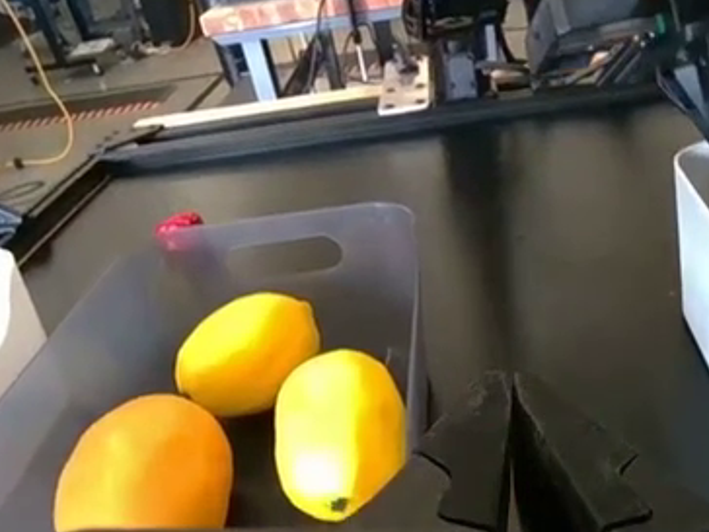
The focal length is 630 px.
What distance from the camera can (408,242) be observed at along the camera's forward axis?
0.30 m

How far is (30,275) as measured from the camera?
1.668 ft

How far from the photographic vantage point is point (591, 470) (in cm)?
6.6

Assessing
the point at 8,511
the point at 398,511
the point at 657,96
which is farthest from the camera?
the point at 657,96

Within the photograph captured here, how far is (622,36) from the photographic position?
0.24 meters

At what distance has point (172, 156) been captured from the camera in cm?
65.8

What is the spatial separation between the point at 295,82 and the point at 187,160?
132.1 cm

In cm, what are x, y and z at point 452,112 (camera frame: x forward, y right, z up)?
(59.3, 9.3, 14.4)

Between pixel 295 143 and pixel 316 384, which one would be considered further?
pixel 295 143

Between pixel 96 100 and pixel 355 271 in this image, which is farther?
pixel 96 100

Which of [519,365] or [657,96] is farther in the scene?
[657,96]

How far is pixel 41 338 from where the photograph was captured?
0.34 m

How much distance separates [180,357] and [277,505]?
7.8 centimetres

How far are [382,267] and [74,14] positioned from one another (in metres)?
5.75

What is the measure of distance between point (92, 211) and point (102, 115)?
12.572ft

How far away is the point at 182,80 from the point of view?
14.403 ft

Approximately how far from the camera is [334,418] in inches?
8.93

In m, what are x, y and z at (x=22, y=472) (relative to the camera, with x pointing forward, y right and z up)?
(0.230, -0.111, -0.070)

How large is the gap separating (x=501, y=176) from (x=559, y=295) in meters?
0.17

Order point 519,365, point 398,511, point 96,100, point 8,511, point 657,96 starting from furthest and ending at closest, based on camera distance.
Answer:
point 96,100 > point 657,96 > point 519,365 > point 8,511 > point 398,511

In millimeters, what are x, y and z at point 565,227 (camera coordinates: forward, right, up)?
(400, 139, 26)

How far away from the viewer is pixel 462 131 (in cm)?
58.0

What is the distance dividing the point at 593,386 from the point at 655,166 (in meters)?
0.24
